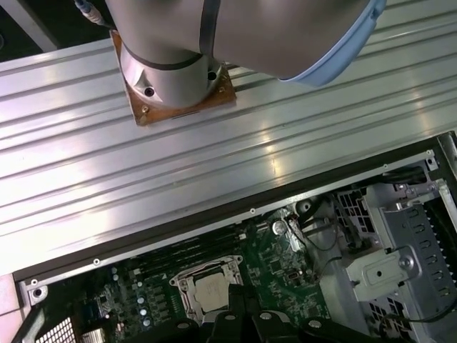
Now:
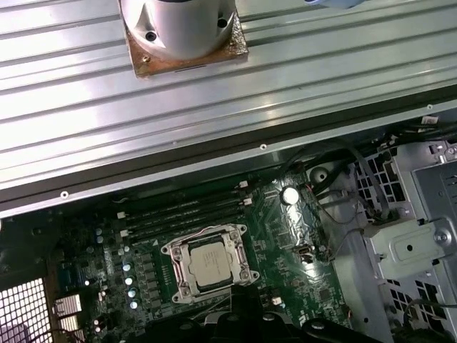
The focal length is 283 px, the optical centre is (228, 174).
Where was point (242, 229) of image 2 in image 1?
[238, 259]
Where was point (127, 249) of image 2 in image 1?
[140, 284]
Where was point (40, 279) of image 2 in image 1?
[68, 318]
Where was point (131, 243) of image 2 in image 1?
[143, 278]
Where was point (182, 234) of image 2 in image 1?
[187, 267]
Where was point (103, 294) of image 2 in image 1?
[121, 324]
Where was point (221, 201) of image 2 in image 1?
[219, 236]
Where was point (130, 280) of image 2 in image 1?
[144, 311]
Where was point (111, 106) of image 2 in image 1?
[116, 154]
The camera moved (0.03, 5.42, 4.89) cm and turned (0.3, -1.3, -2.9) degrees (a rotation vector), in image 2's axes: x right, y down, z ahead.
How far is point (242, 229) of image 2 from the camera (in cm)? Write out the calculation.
Match in image 1: (238, 259)
Lens distortion: small
With the camera's turn undone = (238, 259) rotated by (-0.3, 1.3, 2.9) degrees = (240, 261)
Parallax in y = 261 - 229 = 32 px
Pixels from centre = 261 - 174 = 87 px
Depth = (focal length × move down - pixels from centre × move ahead) / parallax = (283 × 5.42 - 87 × 4.89) / 32 = (1533.86 - 425.43) / 32 = 1108.43 / 32 = 34.6 cm
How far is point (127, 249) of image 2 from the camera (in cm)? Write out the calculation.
Match in image 1: (140, 284)
Lens distortion: small
With the camera's turn undone = (140, 284) rotated by (-0.3, 1.3, 2.9) degrees = (141, 281)
Parallax in y = 281 - 249 = 32 px
Pixels from centre = 281 - 174 = 107 px
Depth = (focal length × move down - pixels from centre × move ahead) / parallax = (283 × 5.42 - 107 × 4.89) / 32 = (1533.86 - 523.23) / 32 = 1010.63 / 32 = 31.6 cm
